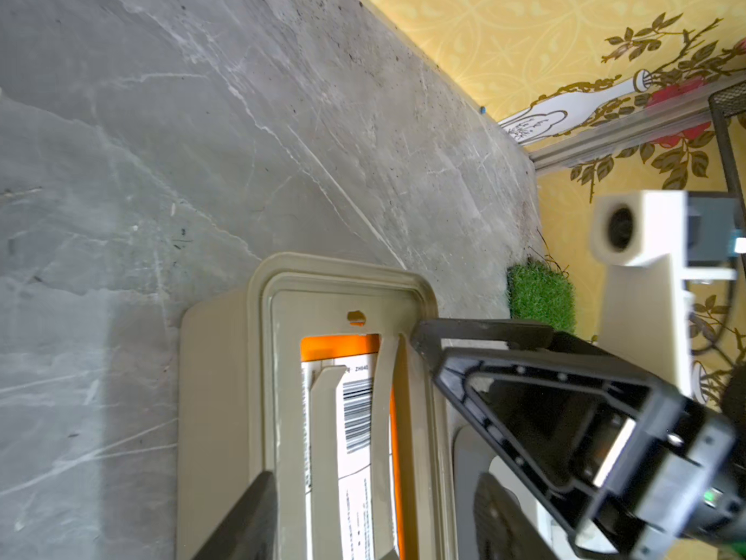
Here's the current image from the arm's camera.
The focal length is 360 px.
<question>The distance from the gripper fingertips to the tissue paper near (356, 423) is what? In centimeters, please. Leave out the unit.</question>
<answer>8.9</answer>
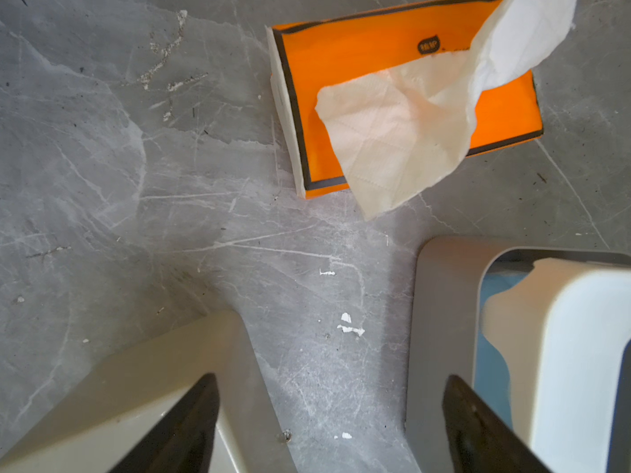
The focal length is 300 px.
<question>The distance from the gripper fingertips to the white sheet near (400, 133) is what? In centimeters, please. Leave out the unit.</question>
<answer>10.4</answer>
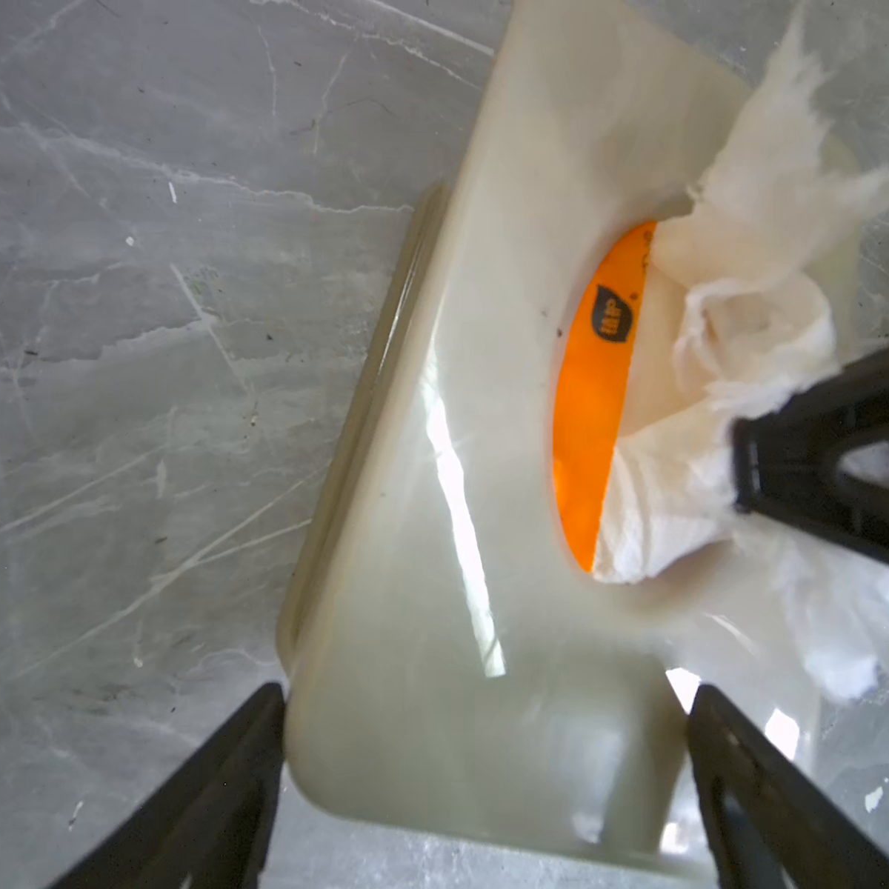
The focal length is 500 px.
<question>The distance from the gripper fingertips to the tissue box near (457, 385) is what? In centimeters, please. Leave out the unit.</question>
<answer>5.9</answer>
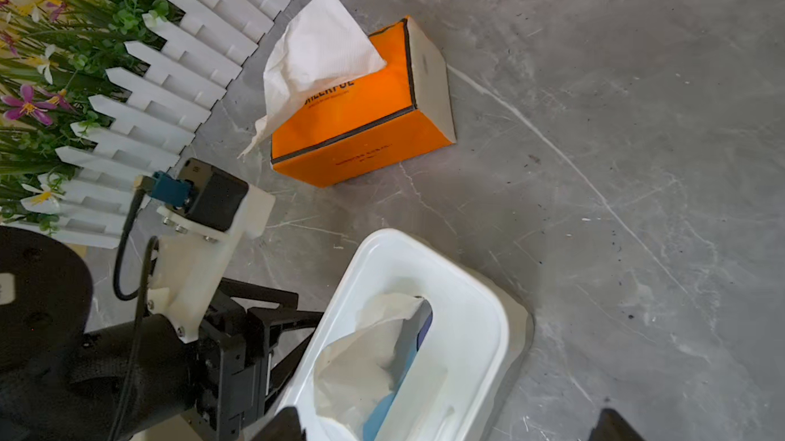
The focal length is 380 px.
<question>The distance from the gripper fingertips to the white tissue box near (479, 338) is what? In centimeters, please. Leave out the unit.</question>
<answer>14.4</answer>
